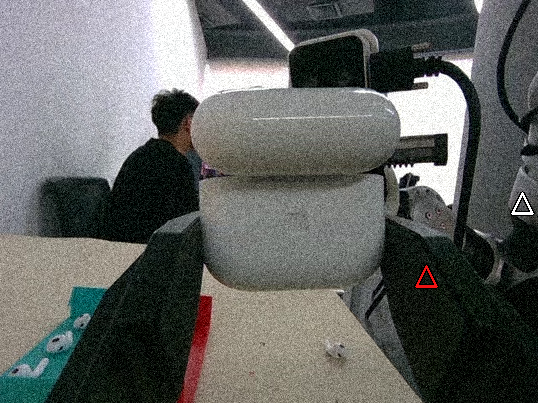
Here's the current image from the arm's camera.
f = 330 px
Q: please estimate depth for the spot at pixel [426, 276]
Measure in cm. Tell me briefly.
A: Roughly 7.0 centimeters from the viewpoint.
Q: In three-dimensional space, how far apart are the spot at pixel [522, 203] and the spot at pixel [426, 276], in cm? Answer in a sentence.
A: I get 30.0 centimeters.
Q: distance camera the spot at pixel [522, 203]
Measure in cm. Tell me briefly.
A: 29.5 centimeters or so.
